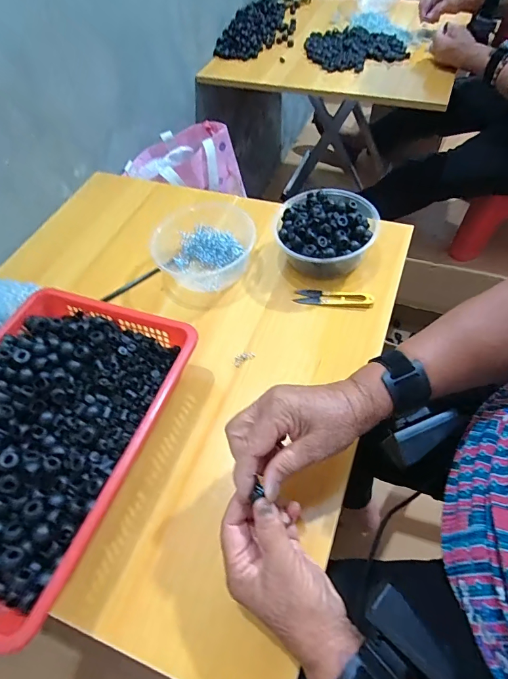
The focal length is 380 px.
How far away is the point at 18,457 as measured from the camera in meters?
0.360

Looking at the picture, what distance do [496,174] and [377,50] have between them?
16.35 inches

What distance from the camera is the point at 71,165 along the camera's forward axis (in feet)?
2.286

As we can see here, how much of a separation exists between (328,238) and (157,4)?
0.703 m

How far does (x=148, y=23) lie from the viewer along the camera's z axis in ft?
2.634

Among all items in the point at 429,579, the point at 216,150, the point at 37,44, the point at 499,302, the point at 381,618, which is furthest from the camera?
the point at 216,150

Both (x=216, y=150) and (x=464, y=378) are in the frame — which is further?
(x=216, y=150)

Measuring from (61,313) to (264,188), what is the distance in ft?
3.742

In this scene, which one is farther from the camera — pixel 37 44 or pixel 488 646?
pixel 37 44

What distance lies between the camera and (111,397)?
1.376 ft

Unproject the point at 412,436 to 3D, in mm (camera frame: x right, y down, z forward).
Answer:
(139, 85, 313)

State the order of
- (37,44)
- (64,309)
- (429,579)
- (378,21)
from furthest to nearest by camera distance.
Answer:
(378,21), (37,44), (64,309), (429,579)

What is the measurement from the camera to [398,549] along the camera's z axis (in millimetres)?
731

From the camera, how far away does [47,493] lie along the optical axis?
360 mm

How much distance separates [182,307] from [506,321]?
1.279 ft

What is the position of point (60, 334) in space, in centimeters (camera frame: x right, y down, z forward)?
(-21.2, -0.4, 44.0)

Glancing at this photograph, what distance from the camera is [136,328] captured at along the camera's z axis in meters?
0.450

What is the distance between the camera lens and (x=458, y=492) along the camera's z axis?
33.7 centimetres

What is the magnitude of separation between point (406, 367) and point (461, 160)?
0.856m

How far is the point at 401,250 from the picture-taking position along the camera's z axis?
1.757 feet

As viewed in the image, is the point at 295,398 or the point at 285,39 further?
the point at 285,39

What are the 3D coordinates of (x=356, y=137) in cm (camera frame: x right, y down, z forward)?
(38.5, -74.0, 137.1)

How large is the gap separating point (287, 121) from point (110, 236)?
118.7cm
